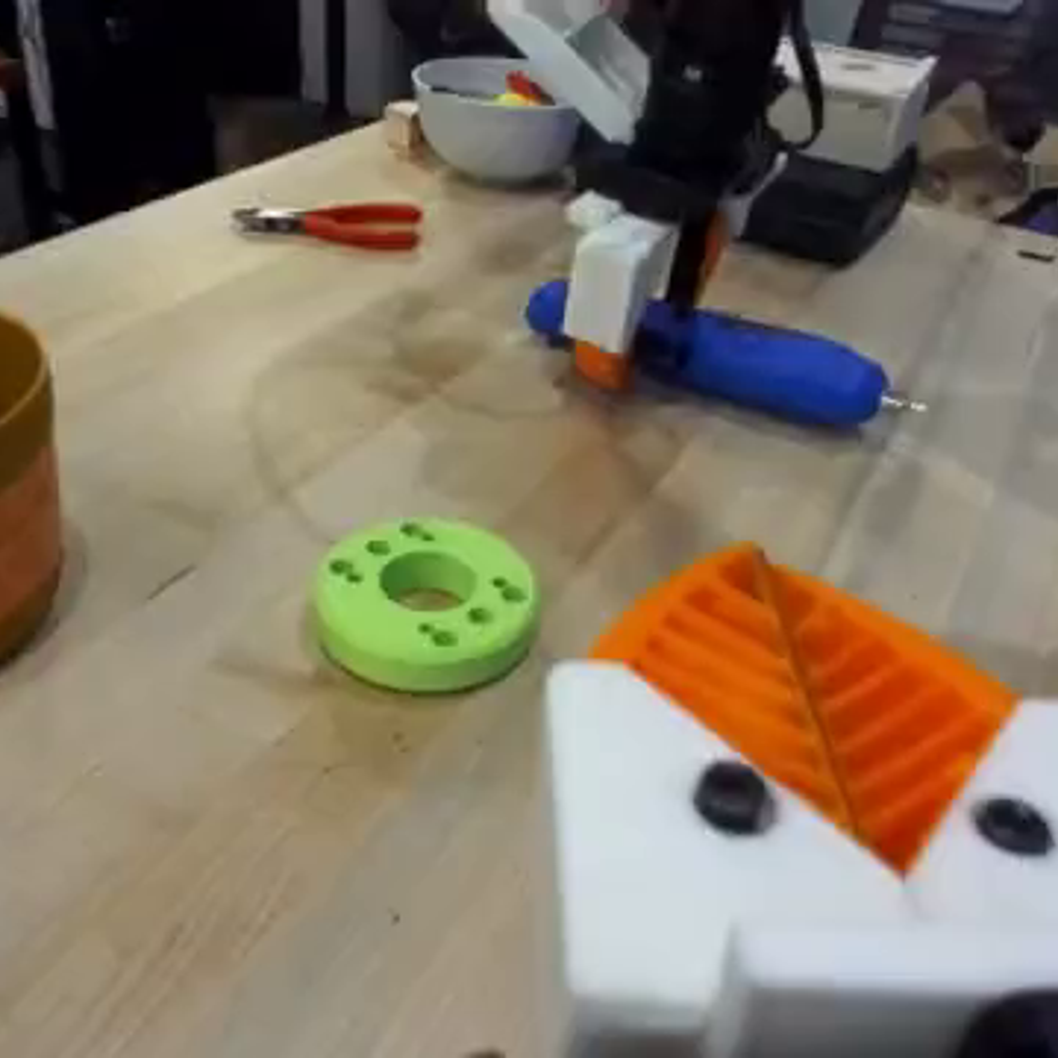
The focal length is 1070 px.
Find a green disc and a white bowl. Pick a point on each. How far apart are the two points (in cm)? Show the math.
Green disc: at (424, 601), depth ≈ 43.7 cm
White bowl: at (501, 142), depth ≈ 82.5 cm
Gap across the image ≈ 33.3 cm
Depth gap = 82.5 - 43.7 = 38.8 cm
Total distance = sqrt(gap across the image^2 + depth gap^2) = sqrt(33.3^2 + 38.8^2) = 51.1 cm
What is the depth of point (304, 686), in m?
0.40
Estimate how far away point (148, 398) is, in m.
0.56
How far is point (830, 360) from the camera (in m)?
0.56
